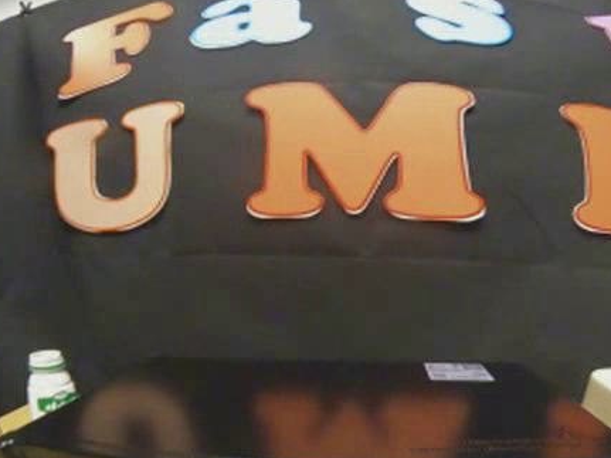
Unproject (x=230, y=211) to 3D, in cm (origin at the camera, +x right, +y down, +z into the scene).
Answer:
(-11.7, -3.0, 58.9)

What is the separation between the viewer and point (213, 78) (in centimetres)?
60.3

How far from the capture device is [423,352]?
543 millimetres

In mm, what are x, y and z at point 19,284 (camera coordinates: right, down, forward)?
(-587, 55, 599)

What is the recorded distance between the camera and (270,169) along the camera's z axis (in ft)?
1.92

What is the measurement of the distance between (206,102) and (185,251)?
27.3 centimetres

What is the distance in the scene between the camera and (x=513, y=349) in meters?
0.53

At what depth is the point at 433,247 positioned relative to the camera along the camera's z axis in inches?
21.74

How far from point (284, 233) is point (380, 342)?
0.22m

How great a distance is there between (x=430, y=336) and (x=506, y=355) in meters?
0.15

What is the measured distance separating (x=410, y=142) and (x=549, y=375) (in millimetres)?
455

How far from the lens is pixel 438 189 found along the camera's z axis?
21.85 inches

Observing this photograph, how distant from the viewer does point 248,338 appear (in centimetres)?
57.4

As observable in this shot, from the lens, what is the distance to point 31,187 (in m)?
0.62
